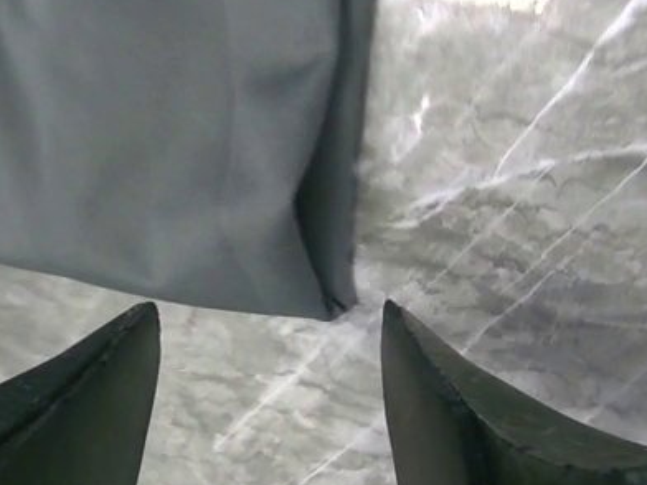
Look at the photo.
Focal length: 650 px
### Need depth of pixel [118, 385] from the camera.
112 mm

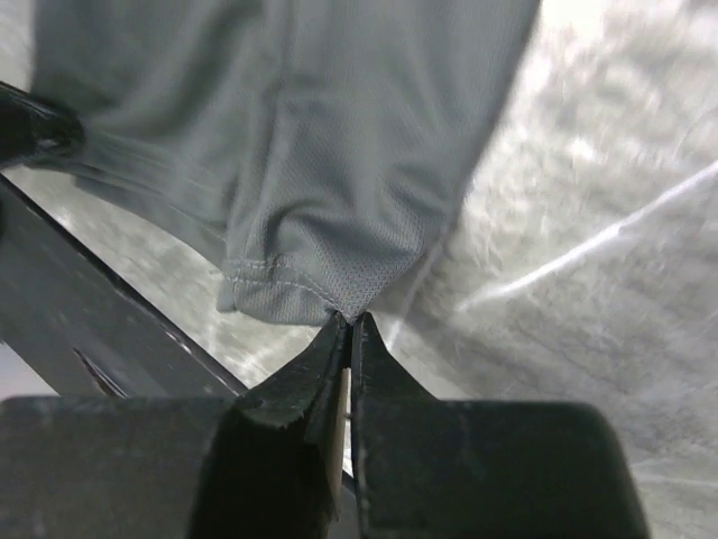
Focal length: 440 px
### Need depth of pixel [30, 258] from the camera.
272 mm

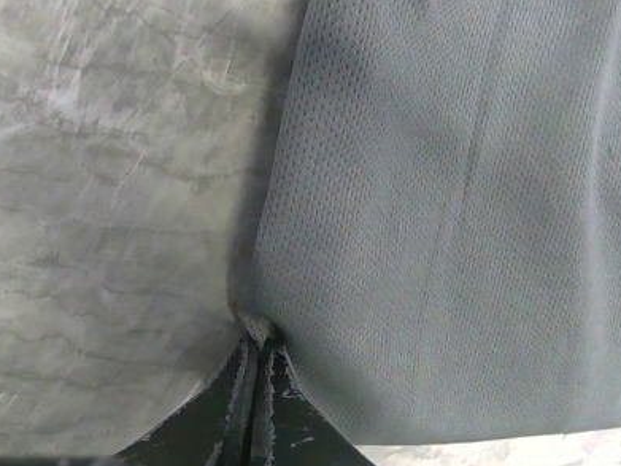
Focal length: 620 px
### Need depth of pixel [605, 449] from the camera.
260 mm

